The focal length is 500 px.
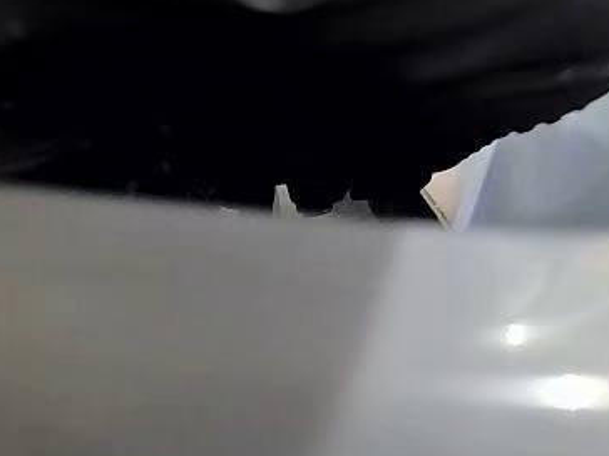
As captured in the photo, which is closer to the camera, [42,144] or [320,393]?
[42,144]

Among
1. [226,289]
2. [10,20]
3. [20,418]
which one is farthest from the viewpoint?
[226,289]

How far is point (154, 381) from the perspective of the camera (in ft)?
0.273

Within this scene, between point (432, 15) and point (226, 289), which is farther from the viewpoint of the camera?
point (226, 289)

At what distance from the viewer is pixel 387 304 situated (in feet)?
0.350

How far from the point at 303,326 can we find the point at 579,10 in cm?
6.3

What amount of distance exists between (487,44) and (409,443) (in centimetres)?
6.7

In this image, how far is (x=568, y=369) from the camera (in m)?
0.146

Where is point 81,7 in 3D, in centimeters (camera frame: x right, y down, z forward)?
(-2.2, -2.1, 5.1)

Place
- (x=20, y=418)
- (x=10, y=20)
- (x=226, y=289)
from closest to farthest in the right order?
(x=10, y=20)
(x=20, y=418)
(x=226, y=289)

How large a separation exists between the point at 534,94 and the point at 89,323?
0.250 ft

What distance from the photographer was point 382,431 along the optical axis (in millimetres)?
88

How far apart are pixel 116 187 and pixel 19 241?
0.045 m

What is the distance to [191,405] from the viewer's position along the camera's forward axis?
8.2 cm

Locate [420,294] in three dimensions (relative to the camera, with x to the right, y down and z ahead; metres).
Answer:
(0.026, 0.015, 0.114)

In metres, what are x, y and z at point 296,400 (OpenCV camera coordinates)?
(-0.001, 0.031, 0.087)

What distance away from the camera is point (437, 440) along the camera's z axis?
0.093 m

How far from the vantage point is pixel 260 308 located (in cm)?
9.6

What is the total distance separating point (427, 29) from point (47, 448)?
0.080 metres

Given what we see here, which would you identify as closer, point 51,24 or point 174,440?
point 51,24

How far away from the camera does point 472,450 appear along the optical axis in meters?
0.094

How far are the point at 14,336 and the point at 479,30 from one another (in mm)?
84

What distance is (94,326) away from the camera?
88mm
